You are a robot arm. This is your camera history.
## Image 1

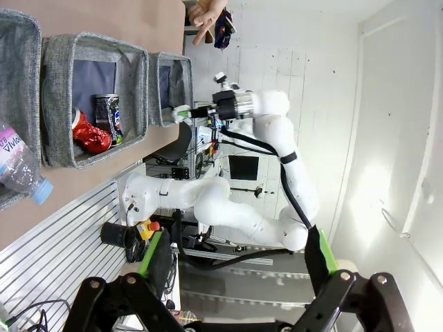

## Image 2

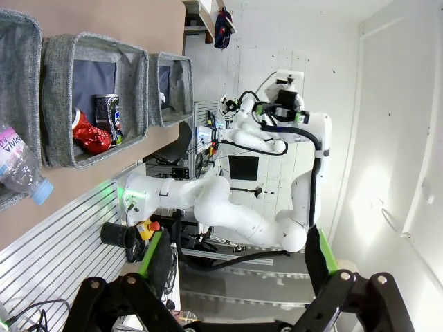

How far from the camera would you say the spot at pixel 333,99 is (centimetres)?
Roughly 336 cm.
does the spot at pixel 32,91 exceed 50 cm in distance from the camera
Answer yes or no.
No.
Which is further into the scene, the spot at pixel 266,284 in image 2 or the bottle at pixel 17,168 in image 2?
It would be the spot at pixel 266,284 in image 2.
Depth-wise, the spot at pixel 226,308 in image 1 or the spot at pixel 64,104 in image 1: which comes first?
It's the spot at pixel 64,104 in image 1.
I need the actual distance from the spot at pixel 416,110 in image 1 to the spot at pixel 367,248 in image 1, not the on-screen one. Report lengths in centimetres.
180 cm or so.
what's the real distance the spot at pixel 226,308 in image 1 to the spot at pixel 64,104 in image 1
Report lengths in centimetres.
Approximately 348 cm.
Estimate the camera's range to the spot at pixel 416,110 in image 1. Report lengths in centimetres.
Roughly 187 cm from the viewpoint.
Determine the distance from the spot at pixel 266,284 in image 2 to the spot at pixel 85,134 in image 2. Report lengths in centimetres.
Estimated: 371 cm.
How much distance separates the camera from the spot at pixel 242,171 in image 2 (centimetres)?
Depth: 317 cm.
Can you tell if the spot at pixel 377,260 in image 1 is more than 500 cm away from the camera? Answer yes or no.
No.
